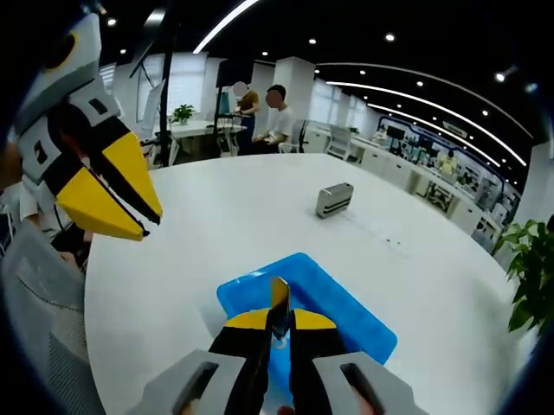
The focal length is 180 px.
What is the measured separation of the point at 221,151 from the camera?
2.069 m

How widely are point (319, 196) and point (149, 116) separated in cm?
77.2

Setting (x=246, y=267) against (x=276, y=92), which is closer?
(x=246, y=267)

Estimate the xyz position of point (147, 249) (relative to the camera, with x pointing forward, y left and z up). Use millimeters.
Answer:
(254, 228, -51)

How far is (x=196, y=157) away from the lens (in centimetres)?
226.1

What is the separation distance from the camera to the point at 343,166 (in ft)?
2.889

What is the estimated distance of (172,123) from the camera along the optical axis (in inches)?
90.88

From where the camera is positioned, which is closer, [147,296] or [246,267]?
[147,296]

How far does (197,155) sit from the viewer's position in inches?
91.07

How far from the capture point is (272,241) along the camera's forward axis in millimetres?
326

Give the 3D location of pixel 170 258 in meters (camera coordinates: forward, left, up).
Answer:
(0.251, 0.173, -0.063)

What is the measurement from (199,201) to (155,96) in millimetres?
596

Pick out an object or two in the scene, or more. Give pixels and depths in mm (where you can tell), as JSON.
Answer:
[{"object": "small grey box", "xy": [335, 199], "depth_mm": 404}, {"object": "tweezers", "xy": [279, 298]}]

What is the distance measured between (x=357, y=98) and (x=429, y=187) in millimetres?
3489

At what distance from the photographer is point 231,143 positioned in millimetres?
2074

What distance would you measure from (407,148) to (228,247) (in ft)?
16.944

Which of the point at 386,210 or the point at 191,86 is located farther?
the point at 191,86

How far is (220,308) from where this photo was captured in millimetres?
202
